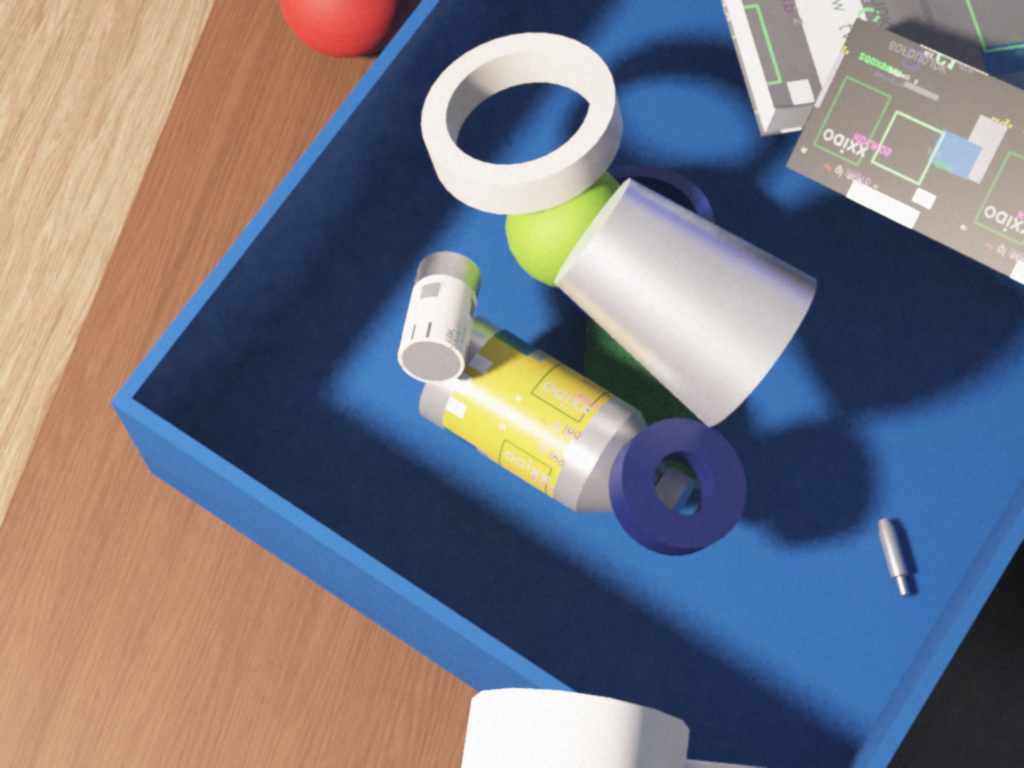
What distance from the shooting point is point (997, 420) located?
108.0 centimetres

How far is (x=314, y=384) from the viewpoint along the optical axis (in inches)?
42.69

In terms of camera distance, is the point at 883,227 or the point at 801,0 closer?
the point at 801,0

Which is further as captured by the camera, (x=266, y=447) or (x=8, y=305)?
(x=8, y=305)

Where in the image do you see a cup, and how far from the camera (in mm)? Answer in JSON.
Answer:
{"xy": [686, 298], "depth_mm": 934}

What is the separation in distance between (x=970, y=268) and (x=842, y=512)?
0.533 feet

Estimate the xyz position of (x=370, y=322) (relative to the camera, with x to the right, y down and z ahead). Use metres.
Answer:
(-0.078, -0.034, 1.096)

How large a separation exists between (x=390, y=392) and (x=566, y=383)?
12.5 centimetres

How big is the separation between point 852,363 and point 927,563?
0.118 metres

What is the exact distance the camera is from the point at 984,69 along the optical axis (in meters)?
1.031

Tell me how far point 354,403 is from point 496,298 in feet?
0.325

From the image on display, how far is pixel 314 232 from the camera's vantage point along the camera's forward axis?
3.484 ft

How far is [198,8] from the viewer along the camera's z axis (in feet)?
6.410

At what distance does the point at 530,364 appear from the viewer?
1004mm

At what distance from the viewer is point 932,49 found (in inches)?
40.66

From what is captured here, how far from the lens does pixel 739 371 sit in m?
0.936

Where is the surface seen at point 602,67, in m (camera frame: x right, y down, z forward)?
(0.046, -0.162, 1.015)

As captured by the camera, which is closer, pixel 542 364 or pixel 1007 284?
pixel 542 364
